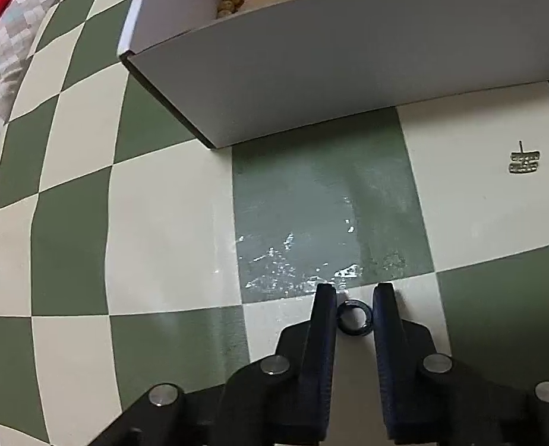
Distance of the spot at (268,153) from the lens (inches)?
6.1 in
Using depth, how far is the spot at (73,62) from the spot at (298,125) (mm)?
211 mm
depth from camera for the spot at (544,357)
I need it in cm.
10.0 cm
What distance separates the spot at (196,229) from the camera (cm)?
15.8 cm
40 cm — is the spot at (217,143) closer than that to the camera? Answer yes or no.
yes
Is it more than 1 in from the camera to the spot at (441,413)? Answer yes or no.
yes
